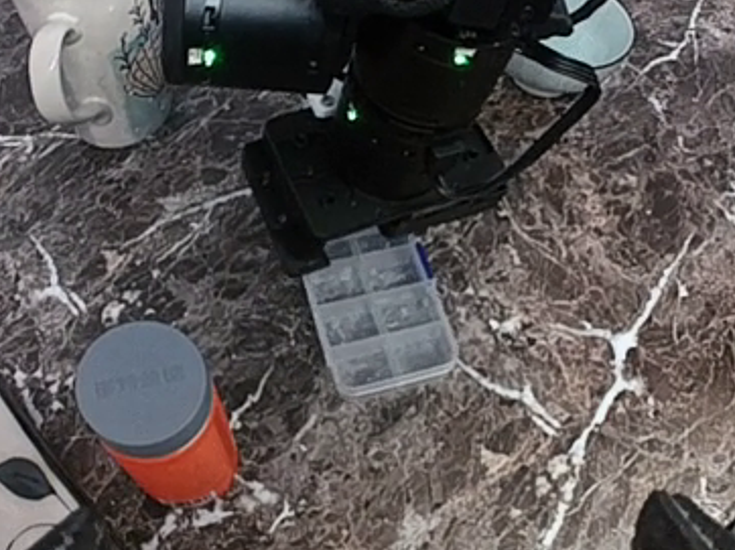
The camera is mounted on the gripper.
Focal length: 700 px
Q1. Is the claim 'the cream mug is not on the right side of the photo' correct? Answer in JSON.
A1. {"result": "yes"}

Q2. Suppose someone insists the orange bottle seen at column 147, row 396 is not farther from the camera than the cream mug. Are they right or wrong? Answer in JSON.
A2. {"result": "right"}

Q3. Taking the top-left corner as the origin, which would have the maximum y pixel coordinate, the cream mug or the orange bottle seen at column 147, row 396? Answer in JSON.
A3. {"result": "the orange bottle"}

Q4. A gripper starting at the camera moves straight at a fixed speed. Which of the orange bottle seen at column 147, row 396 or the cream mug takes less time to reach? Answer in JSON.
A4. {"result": "the orange bottle"}

